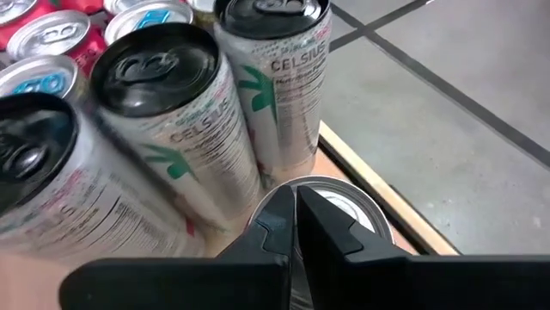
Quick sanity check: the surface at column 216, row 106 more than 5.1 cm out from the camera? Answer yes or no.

yes

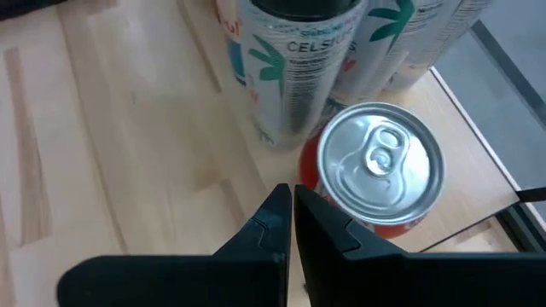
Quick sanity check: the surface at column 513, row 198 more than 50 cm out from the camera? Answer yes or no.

no

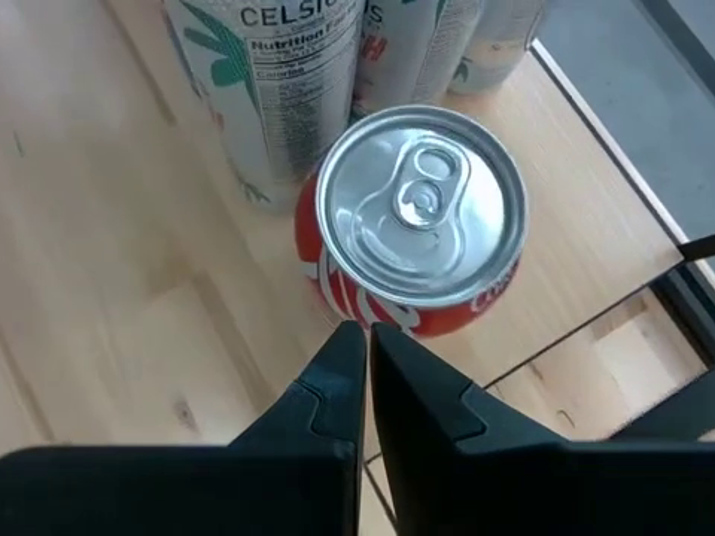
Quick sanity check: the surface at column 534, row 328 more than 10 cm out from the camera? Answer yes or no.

yes

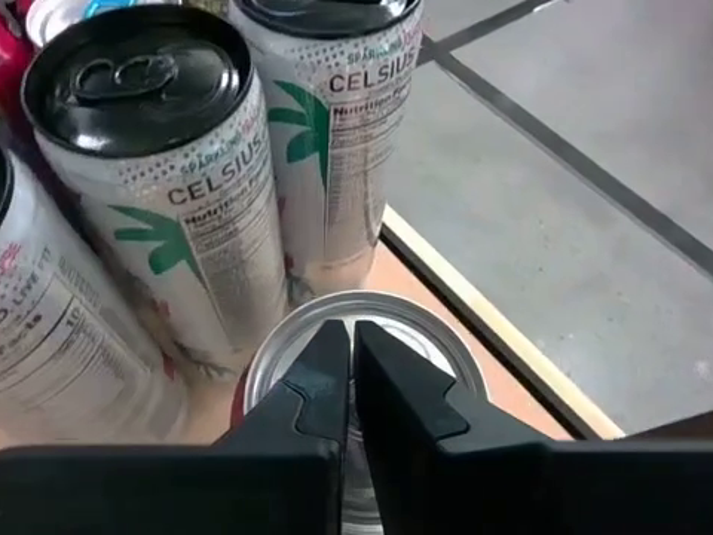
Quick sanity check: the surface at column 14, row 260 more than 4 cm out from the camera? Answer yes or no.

yes

